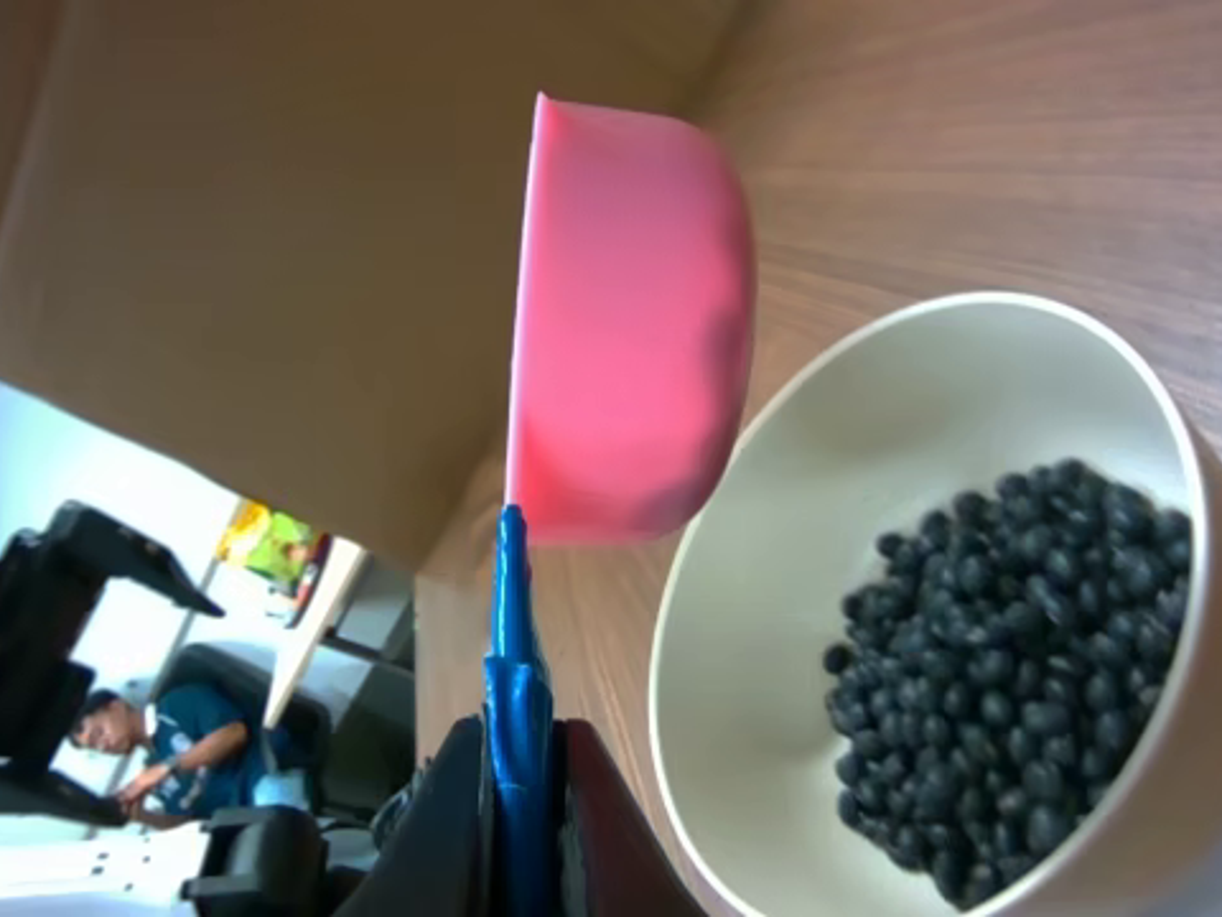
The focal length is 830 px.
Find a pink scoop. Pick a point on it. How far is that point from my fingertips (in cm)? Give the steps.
Where the fingertips would meet: pixel (527, 760), depth: about 9.5 cm
Pink scoop: pixel (635, 245), depth: about 12.8 cm
Ahead = object depth - fingertip depth = 12.8 - 9.5 = 3.3 cm
Right of the fingertips: about 1.7 cm
Down from the fingertips: about -6.8 cm
Straight-line distance = sqrt(ahead^2 + right^2 + down^2) = sqrt(3.3^2 + 1.7^2 + (-6.8)^2) = 7.7 cm
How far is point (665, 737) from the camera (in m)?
0.257
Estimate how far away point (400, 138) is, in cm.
85.5
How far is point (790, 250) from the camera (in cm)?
52.8
